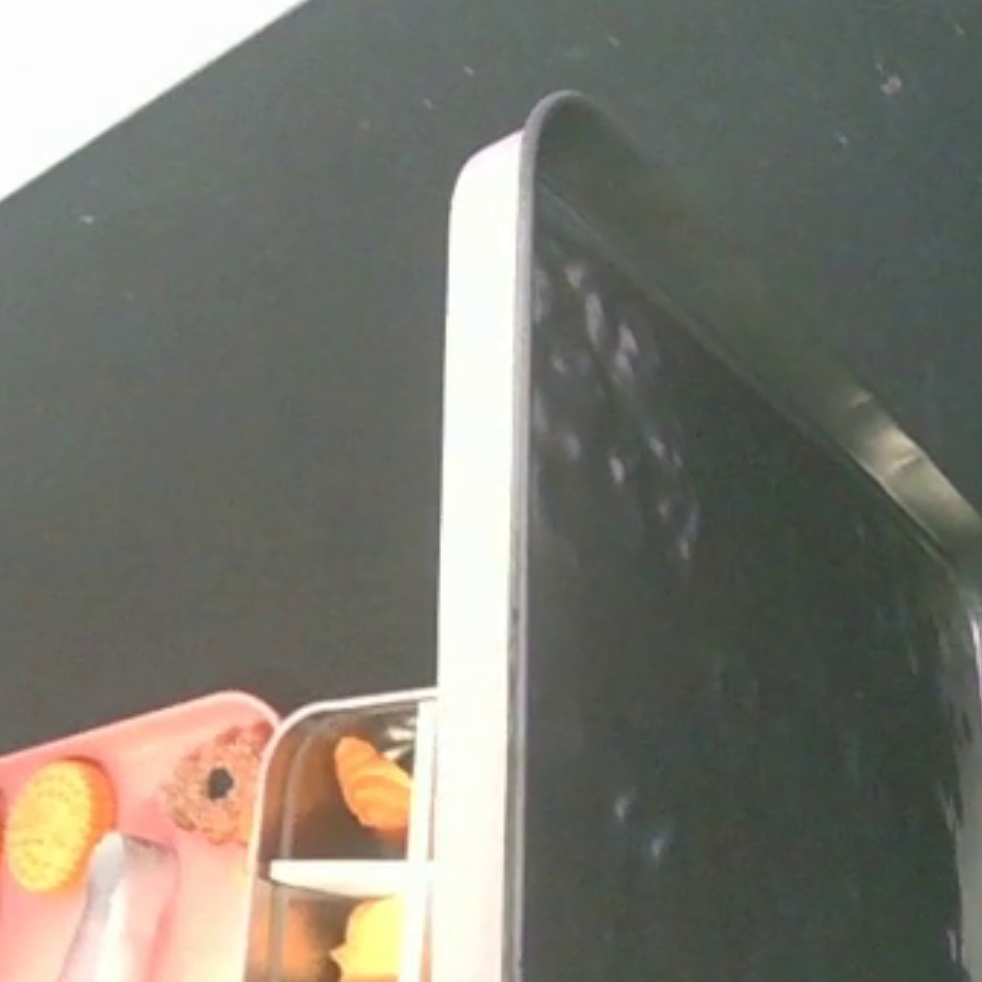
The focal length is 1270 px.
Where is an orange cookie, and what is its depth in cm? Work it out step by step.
Location: (62, 823)
Edge pixels: (18, 880), (96, 767)
Span in the image = √((96 − 18)² + (880 − 767)²) = 137 px
Real span ≈ 5.0 cm
Depth = focal length × real span / span in the image = 1270 × 5.0 / 137 = 46.4 cm
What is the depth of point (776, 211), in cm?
36.8
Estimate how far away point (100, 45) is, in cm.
57.5
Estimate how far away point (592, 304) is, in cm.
14.9
